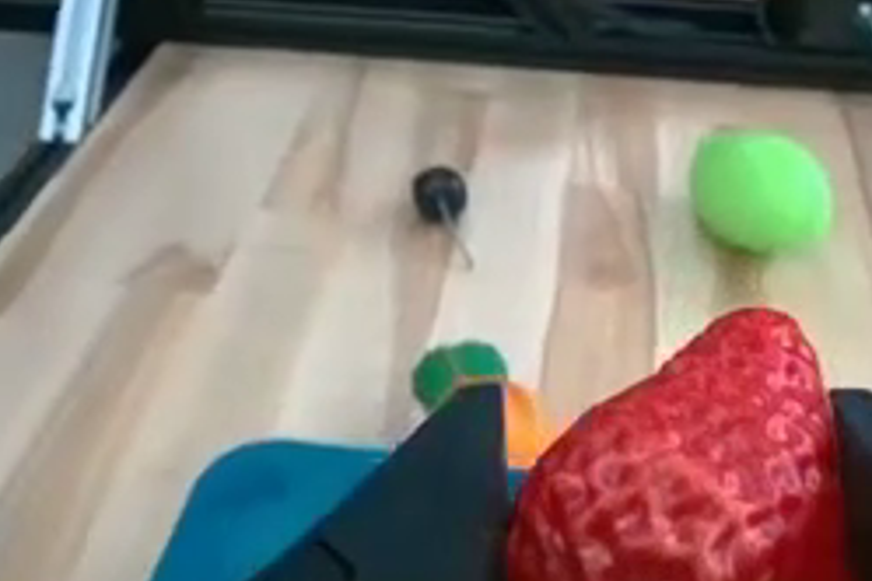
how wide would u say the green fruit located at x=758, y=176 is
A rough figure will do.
0.06 m
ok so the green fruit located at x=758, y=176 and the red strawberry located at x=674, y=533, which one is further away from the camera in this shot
the green fruit
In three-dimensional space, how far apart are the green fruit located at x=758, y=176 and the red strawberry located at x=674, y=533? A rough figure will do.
0.40 m
